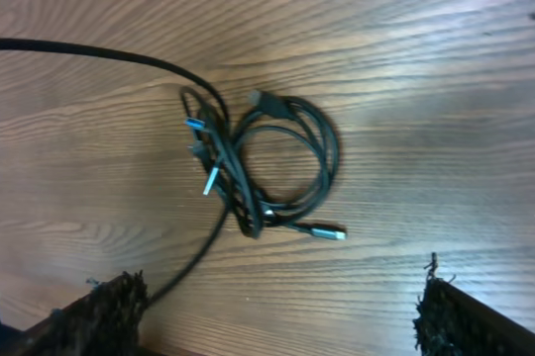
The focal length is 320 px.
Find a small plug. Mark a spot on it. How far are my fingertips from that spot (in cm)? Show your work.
Where the fingertips would meet: at (284, 294), depth: about 9.5 cm
Small plug: at (269, 103), depth: about 25.8 cm
Forward = object depth - fingertip depth = 25.8 - 9.5 = 16.3 cm
Right of the fingertips: about -1.2 cm
Down from the fingertips: about -9.4 cm
Total distance = sqrt(forward^2 + right^2 + down^2) = sqrt(16.3^2 + (-1.2)^2 + (-9.4)^2) = 18.9 cm
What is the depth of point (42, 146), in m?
0.448
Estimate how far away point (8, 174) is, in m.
0.517
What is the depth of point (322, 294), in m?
0.307
